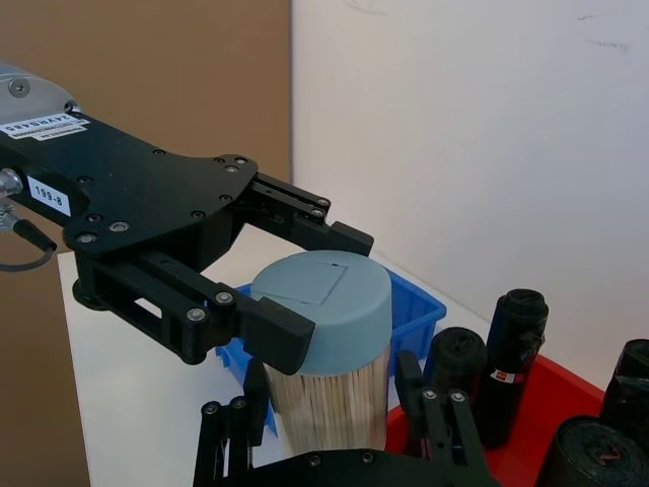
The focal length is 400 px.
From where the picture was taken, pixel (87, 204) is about 13 cm away.
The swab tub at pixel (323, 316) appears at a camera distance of 11 cm.
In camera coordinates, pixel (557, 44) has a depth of 39 cm.
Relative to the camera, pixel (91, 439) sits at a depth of 38 cm.
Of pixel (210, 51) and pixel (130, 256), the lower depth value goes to pixel (130, 256).
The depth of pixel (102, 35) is 62 cm.
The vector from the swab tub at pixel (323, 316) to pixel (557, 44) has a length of 43 cm.
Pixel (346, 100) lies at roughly 69 cm from the camera.
